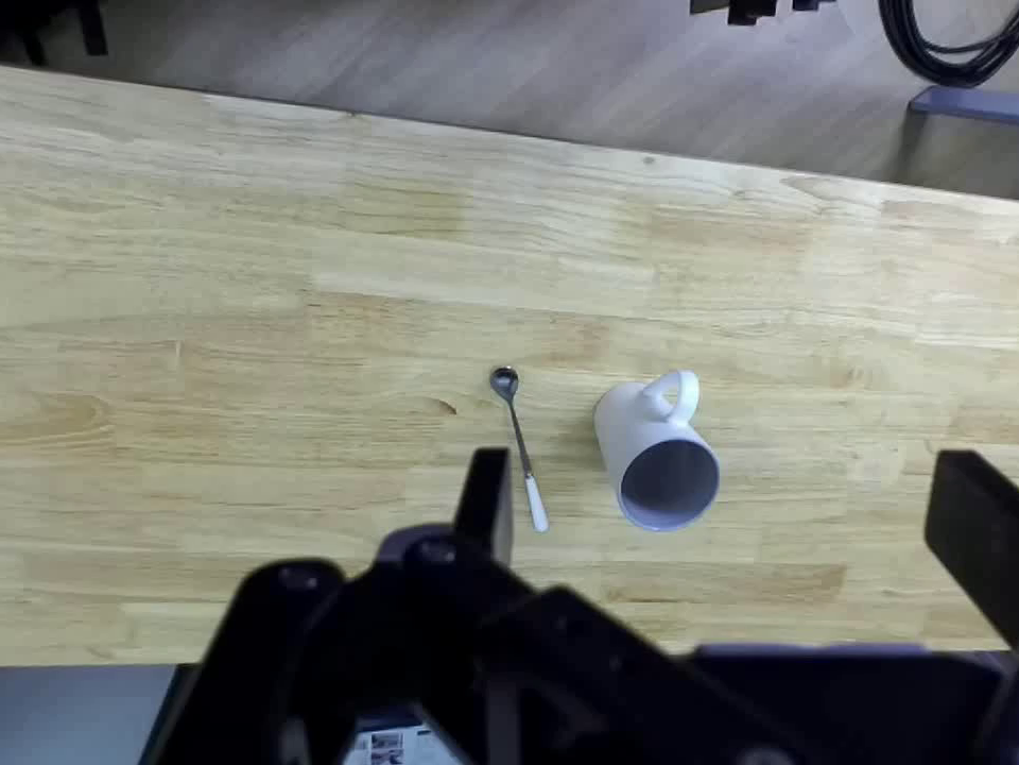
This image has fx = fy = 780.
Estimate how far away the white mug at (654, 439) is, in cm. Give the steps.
Physical size ≈ 12.8 cm
Endpoints: (641, 384), (677, 528)
Apparent size = √((677 − 641)² + (528 − 384)²) = 148 px
Depth = focal length × physical size ÷ apparent size = 780 × 12.8 ÷ 148 = 67.5 cm
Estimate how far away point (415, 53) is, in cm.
124.1
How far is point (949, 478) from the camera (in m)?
0.152
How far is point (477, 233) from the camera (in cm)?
62.6
